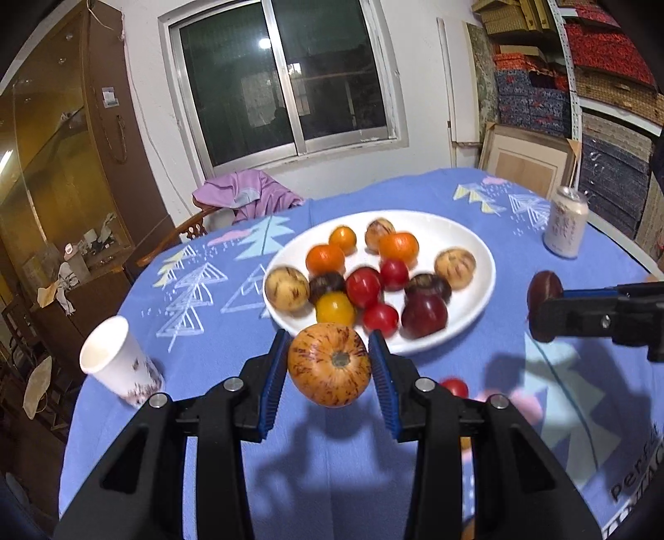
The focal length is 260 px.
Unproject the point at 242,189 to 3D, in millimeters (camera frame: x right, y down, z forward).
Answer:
(-353, -344, 965)

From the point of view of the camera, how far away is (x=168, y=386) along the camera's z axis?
0.217 meters

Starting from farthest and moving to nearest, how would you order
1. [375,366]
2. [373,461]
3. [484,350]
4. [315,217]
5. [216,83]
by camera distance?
1. [216,83]
2. [315,217]
3. [484,350]
4. [373,461]
5. [375,366]

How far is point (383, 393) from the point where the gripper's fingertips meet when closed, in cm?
5.1

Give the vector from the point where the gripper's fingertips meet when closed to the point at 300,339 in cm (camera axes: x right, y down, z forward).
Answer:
(-1.2, -0.5, -2.0)

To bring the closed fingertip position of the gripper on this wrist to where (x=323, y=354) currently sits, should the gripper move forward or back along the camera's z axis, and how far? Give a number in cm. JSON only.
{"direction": "back", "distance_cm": 2.6}

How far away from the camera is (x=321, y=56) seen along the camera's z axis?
101.2 cm

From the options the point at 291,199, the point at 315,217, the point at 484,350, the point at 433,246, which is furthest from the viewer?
the point at 291,199

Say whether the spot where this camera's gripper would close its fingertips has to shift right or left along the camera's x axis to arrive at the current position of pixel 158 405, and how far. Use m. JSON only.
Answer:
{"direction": "left", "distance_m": 0.053}

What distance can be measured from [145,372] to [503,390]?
32.1 cm

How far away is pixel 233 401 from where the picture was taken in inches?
2.71

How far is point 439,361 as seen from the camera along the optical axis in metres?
0.194

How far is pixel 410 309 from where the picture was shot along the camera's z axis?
196 mm

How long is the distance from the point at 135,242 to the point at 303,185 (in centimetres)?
88.2

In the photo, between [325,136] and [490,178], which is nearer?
[490,178]

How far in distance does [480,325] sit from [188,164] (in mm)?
1388

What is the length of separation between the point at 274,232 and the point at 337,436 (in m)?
0.361

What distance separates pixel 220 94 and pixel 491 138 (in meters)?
1.555

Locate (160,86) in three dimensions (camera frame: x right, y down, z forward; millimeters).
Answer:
(-850, -950, 813)

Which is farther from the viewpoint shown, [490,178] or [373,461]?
[490,178]

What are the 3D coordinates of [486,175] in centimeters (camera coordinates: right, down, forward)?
(38.5, -23.8, 50.4)

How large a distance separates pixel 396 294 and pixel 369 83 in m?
1.407

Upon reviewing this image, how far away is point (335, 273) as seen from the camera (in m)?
0.270

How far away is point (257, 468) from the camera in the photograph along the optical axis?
0.473ft

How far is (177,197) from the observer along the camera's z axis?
3.841 ft

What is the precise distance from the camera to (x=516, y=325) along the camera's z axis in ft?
0.649

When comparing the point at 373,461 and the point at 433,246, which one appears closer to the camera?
the point at 373,461
